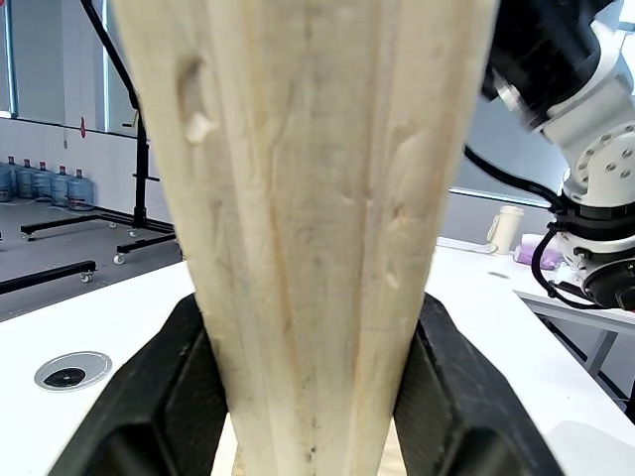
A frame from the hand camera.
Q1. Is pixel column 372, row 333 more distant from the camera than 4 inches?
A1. Nope.

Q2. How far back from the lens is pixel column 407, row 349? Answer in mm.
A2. About 66 millimetres.

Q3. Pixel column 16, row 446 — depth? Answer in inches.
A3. About 8.0 inches.

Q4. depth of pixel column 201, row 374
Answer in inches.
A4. About 2.5 inches.

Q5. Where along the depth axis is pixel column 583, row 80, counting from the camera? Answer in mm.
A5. About 181 millimetres.

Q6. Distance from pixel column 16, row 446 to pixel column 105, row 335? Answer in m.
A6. About 0.142 metres.

